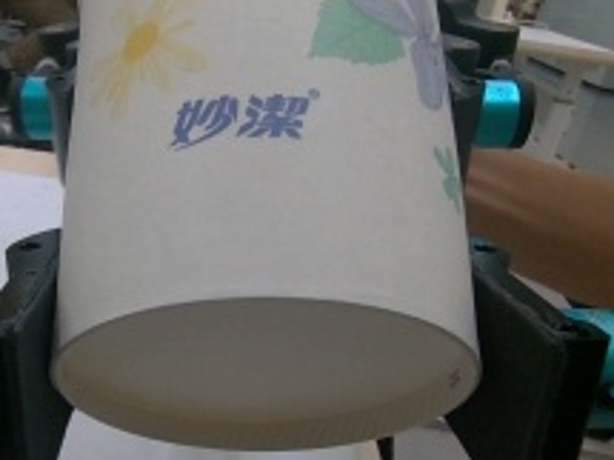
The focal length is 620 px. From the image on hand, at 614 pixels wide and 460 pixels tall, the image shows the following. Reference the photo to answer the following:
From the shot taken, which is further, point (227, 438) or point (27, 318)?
point (227, 438)

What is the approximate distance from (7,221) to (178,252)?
0.404 meters

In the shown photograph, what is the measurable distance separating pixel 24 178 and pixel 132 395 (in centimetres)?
47.5

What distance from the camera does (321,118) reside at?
76 mm

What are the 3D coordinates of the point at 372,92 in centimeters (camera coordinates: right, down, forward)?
(0.8, -1.7, 8.1)

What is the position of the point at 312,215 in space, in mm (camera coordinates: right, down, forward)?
(0, -2, 72)

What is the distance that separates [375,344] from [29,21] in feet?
9.382

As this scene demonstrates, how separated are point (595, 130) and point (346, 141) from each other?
14.060ft

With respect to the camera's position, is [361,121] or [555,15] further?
[555,15]

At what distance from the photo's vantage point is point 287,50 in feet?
0.257

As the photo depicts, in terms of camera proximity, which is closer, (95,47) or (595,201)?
(95,47)

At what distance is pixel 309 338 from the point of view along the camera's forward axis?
7.6 centimetres

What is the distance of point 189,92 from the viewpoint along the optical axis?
3.02 inches

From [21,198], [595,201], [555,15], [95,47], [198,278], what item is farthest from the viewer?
[555,15]

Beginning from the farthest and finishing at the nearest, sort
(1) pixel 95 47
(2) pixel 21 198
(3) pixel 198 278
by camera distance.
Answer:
(2) pixel 21 198
(1) pixel 95 47
(3) pixel 198 278

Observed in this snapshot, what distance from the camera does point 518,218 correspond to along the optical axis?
1.028 feet

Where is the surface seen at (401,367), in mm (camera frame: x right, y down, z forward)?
(12, 18, 82)

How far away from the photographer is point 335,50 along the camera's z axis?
8.0 centimetres

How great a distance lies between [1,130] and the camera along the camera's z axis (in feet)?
6.009

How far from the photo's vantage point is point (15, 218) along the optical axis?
42.9 cm

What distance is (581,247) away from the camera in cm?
31.6

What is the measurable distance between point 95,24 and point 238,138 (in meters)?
0.035
